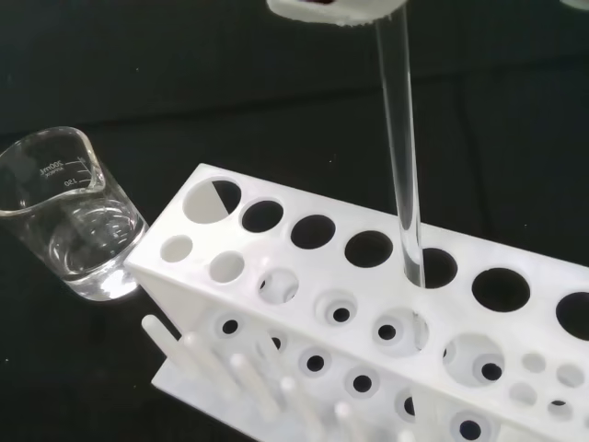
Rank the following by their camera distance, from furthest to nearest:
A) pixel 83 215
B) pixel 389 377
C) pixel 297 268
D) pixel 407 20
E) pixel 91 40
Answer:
pixel 91 40 → pixel 407 20 → pixel 83 215 → pixel 297 268 → pixel 389 377

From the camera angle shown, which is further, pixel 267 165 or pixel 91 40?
pixel 91 40

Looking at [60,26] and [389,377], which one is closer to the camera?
[389,377]

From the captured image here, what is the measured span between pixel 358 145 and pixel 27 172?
0.22 meters

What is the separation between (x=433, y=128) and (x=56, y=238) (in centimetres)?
26.5

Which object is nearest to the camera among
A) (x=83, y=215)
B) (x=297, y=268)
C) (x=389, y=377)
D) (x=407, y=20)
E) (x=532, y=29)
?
(x=389, y=377)

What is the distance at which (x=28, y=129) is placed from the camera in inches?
20.44

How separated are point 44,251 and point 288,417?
17.4cm

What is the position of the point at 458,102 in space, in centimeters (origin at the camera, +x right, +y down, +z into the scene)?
(12.0, -8.9, 42.2)

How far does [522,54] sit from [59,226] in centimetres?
35.6

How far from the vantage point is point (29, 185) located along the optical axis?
0.36 metres

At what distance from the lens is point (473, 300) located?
22.4cm

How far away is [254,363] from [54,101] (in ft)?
1.19

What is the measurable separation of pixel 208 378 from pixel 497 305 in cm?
16.8

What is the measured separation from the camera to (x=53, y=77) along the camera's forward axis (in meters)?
0.56

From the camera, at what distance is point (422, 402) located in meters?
0.23

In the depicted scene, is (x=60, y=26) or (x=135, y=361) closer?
(x=135, y=361)

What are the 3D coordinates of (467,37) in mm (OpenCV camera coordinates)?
(139, -152, 466)

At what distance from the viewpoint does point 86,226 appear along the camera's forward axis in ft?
1.10

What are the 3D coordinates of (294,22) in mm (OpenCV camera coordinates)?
(-3, -189, 534)

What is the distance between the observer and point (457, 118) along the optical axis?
41.2 centimetres

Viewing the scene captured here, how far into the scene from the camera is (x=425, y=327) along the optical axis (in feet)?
0.75

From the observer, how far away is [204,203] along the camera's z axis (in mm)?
307
